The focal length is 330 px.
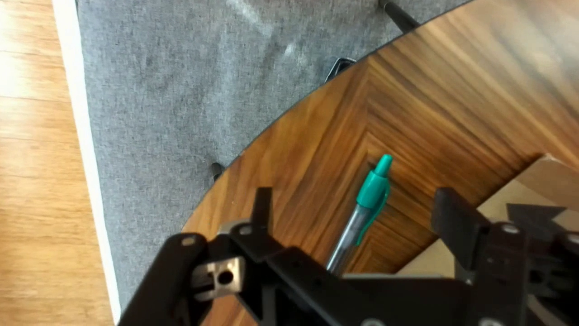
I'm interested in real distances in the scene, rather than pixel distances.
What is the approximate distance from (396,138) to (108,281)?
89.6cm

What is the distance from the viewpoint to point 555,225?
0.486ft

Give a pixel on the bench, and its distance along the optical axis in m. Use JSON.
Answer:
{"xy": [434, 149], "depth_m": 0.173}

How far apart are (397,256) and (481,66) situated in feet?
0.368

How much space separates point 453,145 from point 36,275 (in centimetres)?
162.6

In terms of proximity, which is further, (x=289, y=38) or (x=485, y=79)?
(x=289, y=38)

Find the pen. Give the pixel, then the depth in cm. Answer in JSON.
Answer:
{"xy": [362, 210], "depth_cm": 18.0}

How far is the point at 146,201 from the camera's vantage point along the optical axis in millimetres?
703

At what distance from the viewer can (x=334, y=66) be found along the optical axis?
57.7 centimetres

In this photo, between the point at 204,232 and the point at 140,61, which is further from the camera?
the point at 140,61

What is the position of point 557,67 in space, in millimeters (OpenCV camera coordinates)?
(128, -47, 160)

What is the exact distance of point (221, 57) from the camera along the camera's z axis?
1.913 ft

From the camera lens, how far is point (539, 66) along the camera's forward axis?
0.159 meters

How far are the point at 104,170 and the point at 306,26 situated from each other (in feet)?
1.599

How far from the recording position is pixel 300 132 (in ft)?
0.537

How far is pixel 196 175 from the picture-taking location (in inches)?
26.93

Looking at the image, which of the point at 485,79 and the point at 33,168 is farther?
the point at 33,168

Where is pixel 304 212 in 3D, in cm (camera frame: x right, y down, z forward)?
(0.7, 2.6, 18.1)

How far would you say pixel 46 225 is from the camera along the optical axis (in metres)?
1.212
